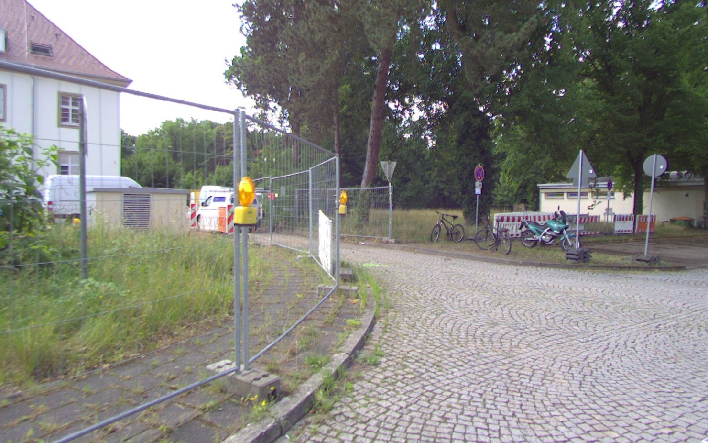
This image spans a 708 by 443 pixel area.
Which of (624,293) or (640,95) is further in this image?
(640,95)

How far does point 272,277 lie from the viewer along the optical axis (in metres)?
7.96

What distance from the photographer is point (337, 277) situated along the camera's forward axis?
7.93 metres

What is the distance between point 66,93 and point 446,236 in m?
26.9

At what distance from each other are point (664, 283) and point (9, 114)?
3412cm

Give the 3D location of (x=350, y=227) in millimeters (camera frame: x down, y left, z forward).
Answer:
(196, 140, 18887)

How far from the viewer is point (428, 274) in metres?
9.58

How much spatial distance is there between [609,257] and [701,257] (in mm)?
4824

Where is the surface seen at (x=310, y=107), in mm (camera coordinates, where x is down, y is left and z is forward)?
(-4232, 1706, 18213)

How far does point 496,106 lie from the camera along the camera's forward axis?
20827 millimetres

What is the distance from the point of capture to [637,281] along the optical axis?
34.0 feet

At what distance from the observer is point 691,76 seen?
22509mm

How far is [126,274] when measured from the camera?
5.65 metres

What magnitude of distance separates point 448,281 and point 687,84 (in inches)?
818

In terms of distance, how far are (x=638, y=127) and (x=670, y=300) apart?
72.2 ft

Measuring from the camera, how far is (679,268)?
13.3 meters

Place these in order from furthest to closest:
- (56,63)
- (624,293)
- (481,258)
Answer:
(481,258) → (624,293) → (56,63)

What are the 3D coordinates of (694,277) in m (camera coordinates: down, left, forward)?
(1.22, -7.80, 11.24)

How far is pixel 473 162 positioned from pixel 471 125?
160 cm

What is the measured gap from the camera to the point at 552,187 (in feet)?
159

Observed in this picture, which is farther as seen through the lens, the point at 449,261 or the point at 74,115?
the point at 74,115

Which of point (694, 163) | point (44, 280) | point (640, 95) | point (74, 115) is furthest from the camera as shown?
point (694, 163)
